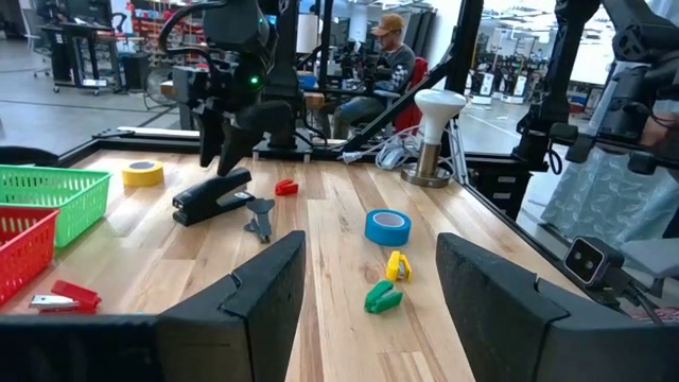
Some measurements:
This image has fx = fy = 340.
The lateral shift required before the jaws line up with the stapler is 18.9 centimetres left.
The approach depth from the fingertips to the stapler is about 34.5 centimetres.
